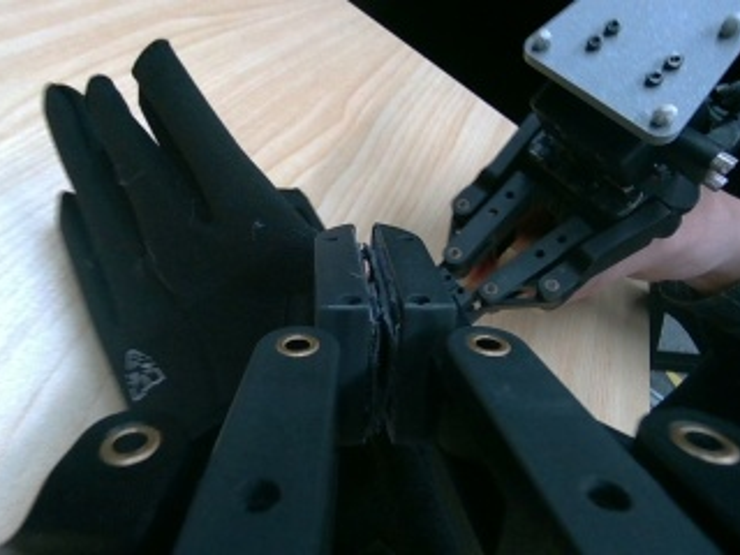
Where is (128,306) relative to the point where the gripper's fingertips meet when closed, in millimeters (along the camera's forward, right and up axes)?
(58, -86, -8)

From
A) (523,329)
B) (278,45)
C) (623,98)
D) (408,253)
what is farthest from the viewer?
(278,45)

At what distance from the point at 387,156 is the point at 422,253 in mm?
218

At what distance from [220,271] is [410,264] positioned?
3.62 inches

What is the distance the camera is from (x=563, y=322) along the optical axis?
300mm

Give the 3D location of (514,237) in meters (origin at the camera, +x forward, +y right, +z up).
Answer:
(0.232, 0.065, 0.018)

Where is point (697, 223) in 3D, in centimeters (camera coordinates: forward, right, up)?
(23.7, 14.7, 2.4)

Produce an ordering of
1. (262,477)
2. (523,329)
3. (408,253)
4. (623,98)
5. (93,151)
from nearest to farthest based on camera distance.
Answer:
(262,477)
(408,253)
(623,98)
(93,151)
(523,329)

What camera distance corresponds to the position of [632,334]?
1.079 ft

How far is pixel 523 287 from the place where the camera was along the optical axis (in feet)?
0.673

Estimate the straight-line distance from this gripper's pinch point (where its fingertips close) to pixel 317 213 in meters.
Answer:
0.149

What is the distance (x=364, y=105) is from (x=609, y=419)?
9.34 inches

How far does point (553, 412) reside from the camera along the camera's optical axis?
63 mm

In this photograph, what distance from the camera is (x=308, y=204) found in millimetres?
240

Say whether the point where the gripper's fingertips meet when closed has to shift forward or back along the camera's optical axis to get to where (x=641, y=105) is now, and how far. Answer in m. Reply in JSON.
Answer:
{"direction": "forward", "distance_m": 0.046}

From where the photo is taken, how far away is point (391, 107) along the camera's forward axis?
1.146 ft

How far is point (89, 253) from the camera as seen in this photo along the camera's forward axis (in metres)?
0.178

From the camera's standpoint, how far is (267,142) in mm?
267

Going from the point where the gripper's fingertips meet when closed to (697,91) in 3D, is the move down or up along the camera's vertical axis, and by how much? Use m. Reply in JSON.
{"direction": "up", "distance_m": 0.057}

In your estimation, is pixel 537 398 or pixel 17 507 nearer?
pixel 537 398

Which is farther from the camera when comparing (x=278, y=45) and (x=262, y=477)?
(x=278, y=45)

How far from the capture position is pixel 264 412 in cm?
6.2

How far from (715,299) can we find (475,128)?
7.83 inches

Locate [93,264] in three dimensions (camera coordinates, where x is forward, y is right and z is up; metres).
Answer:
(0.176, -0.101, 0.005)

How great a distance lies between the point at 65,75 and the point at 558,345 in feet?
0.944

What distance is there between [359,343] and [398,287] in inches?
0.51
